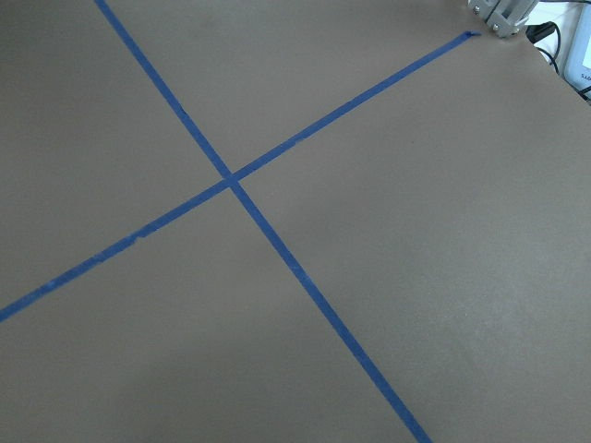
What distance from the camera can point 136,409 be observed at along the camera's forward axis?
346mm

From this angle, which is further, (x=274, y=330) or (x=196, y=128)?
(x=196, y=128)

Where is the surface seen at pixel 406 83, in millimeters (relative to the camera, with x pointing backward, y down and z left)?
(-485, -155, -125)

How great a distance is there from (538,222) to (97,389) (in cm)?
44.4

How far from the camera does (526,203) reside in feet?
1.465

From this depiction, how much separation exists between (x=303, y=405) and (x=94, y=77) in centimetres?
38.9

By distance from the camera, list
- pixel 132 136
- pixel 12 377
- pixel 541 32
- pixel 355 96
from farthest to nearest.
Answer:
pixel 541 32 > pixel 355 96 > pixel 132 136 > pixel 12 377

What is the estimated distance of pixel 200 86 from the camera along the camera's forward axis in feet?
1.506

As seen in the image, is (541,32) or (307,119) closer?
(307,119)

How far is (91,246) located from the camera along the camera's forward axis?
38.8cm

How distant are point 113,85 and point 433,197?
35.4cm

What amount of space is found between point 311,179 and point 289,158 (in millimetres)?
32

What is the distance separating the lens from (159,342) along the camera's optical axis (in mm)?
366

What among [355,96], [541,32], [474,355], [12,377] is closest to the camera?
[12,377]

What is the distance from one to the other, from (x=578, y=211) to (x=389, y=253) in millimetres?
214

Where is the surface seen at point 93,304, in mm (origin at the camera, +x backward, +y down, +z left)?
(-371, 73, 176)

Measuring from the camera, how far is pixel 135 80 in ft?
1.488

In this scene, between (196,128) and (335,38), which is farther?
(335,38)

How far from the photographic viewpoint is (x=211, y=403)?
35.3 centimetres

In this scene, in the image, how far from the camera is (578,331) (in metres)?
0.404

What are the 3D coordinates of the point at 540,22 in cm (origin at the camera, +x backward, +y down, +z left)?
(-65.8, -30.6, -37.8)

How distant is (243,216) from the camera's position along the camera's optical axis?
0.412m

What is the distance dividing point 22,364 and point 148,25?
0.367 m
